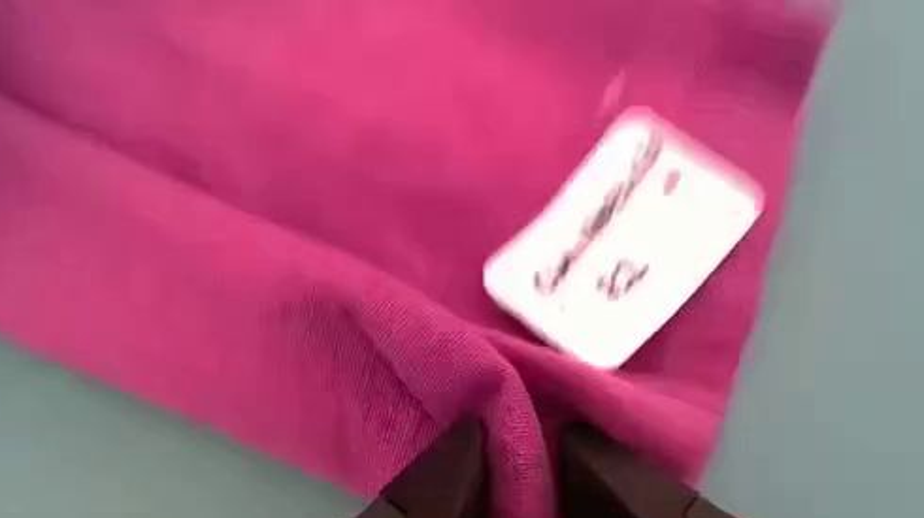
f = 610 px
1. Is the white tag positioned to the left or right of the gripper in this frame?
right
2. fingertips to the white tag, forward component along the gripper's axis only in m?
about 0.052 meters
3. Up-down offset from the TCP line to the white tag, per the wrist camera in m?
0.027 meters up
